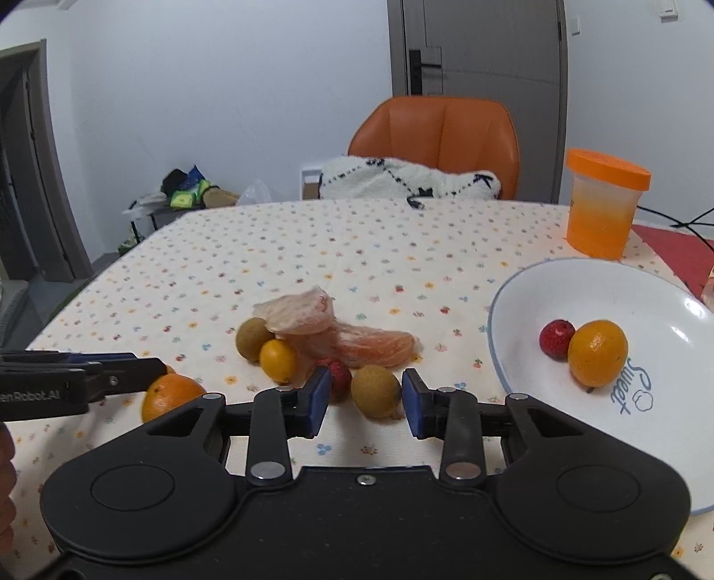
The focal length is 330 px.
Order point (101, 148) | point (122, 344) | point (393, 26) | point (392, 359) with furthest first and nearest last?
point (101, 148)
point (393, 26)
point (122, 344)
point (392, 359)

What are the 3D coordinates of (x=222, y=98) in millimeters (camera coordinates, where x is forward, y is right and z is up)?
(1455, -785, 1062)

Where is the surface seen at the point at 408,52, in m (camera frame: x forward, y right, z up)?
(1.264, 0.194, 1.139)

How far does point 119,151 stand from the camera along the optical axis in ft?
5.37

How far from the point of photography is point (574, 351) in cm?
15.9

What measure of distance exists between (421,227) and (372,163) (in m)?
0.49

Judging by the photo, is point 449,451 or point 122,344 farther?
point 122,344

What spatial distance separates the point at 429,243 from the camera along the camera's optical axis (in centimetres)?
34.2

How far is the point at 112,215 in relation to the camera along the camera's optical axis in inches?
75.42

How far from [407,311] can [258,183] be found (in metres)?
1.52

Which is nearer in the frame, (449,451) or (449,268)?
(449,451)

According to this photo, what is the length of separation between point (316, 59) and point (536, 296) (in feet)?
5.41

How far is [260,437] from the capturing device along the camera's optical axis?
0.07 metres

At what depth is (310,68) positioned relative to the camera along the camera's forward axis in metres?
1.35

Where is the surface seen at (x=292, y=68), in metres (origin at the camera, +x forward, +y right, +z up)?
(1.360, -0.369, 1.126)

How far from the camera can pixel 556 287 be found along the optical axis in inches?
8.41

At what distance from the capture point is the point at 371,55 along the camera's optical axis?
1.30 m

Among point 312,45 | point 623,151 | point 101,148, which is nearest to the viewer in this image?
point 623,151

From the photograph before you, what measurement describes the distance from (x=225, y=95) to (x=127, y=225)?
124.5 centimetres

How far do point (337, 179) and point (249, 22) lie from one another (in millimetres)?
1282

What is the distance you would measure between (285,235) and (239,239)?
5.9cm

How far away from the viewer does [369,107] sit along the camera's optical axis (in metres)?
1.45

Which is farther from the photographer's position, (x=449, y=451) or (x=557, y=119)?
(x=557, y=119)
